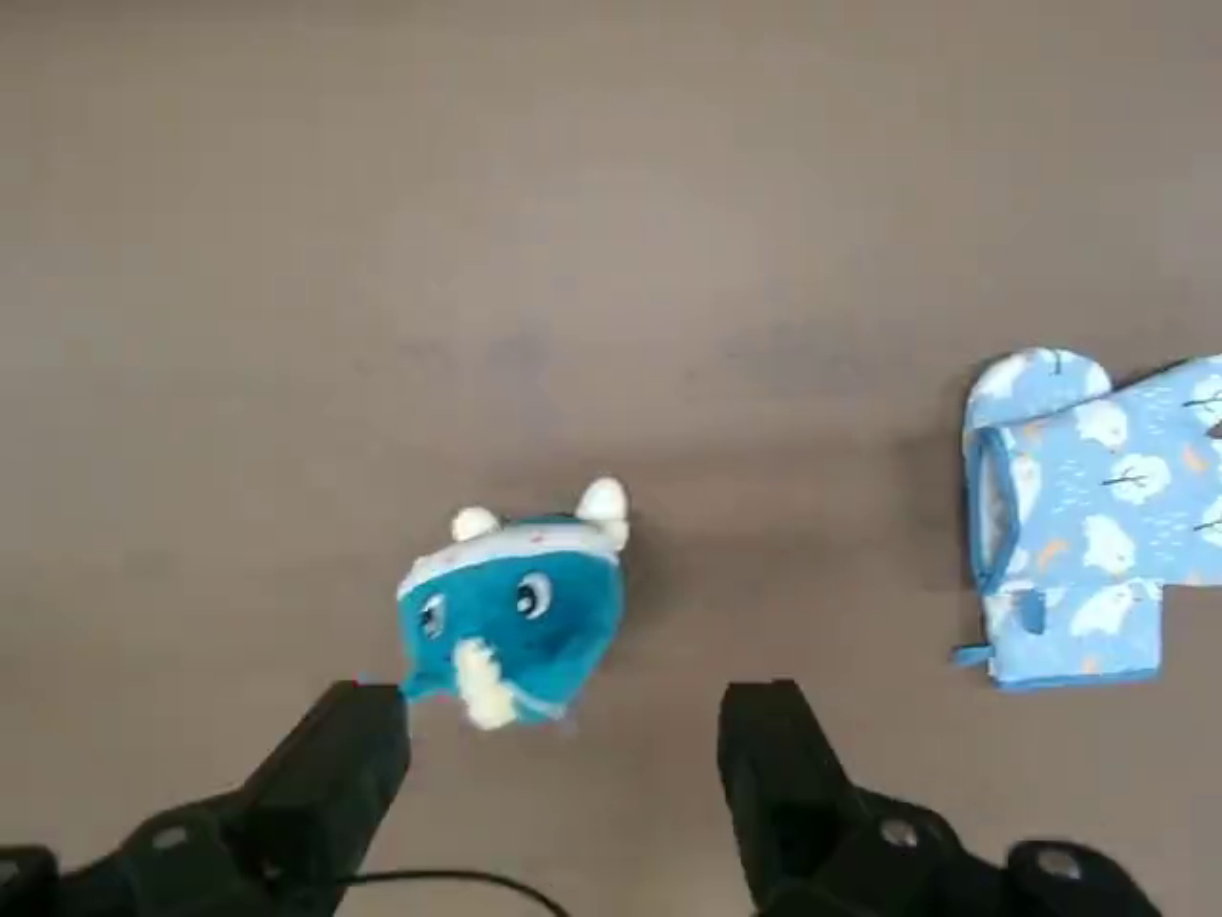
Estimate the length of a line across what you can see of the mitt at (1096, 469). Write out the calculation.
True size ≈ 13.7 cm
Opposite edges: (1093, 398), (1101, 585)
Size in pixels = √((1101 − 1093)² + (585 − 398)²) = 187 px
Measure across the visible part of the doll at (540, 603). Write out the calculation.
True size ≈ 13.7 cm
Opposite edges: (398, 614), (625, 598)
Size in pixels = √((625 − 398)² + (614 − 598)²) = 228 px
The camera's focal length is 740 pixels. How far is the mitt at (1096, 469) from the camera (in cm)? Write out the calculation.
Depth = focal length × true size ÷ size in pixels = 740 × 13.7 ÷ 187 = 54.2 cm
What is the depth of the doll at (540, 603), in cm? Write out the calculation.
Depth = focal length × true size ÷ size in pixels = 740 × 13.7 ÷ 228 = 44.5 cm
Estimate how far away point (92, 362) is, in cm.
57.5
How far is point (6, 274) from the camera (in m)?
0.566
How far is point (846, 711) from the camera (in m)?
0.600
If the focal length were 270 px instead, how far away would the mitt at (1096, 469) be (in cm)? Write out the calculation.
Depth = focal length × true size ÷ size in pixels = 270 × 13.7 ÷ 187 = 19.8 cm
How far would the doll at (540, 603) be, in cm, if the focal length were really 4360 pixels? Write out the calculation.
Depth = focal length × true size ÷ size in pixels = 4360 × 13.7 ÷ 228 = 262.0 cm
